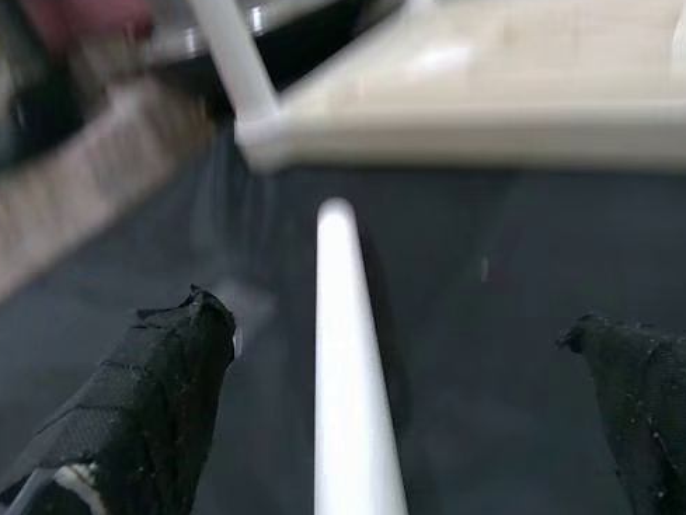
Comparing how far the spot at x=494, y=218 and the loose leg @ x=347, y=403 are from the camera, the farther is the spot at x=494, y=218.
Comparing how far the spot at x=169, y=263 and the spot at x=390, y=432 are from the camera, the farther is the spot at x=169, y=263.
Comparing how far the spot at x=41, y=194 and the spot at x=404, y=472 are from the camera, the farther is the spot at x=41, y=194.
